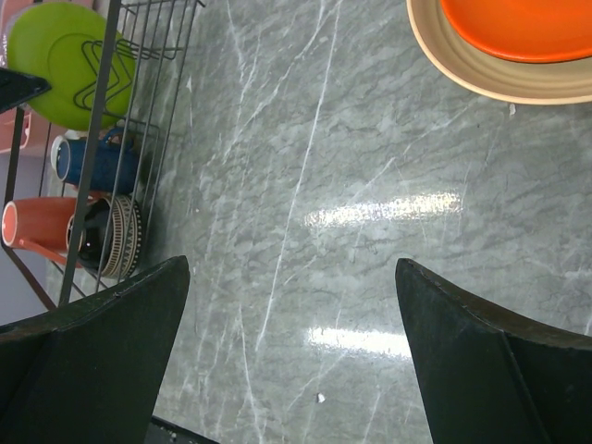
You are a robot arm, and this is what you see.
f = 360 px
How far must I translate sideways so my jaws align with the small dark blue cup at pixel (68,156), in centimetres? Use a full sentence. The TCP must translate sideways to align with the small dark blue cup at pixel (68,156), by 26.3 cm to the left.
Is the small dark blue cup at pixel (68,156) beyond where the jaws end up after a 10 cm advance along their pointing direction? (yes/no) Yes
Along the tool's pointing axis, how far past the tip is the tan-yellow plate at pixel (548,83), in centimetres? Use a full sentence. Looking down the gripper's axis, the fingertips are behind the tan-yellow plate at pixel (548,83) by 10.9 cm.
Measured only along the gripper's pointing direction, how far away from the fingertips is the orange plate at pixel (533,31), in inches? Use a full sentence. Ignoring sideways offset, the orange plate at pixel (533,31) is ahead of the fingertips along the tool axis by 5.4 in.
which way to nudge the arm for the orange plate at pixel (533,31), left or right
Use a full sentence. To line up with the orange plate at pixel (533,31), the gripper must shift right.
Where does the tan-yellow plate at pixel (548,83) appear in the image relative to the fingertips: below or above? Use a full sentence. In the image, the tan-yellow plate at pixel (548,83) is above the fingertips.
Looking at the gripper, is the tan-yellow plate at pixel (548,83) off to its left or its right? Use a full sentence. Relative to the end effector, the tan-yellow plate at pixel (548,83) falls on the right.
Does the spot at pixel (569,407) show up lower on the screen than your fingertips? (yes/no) Yes.
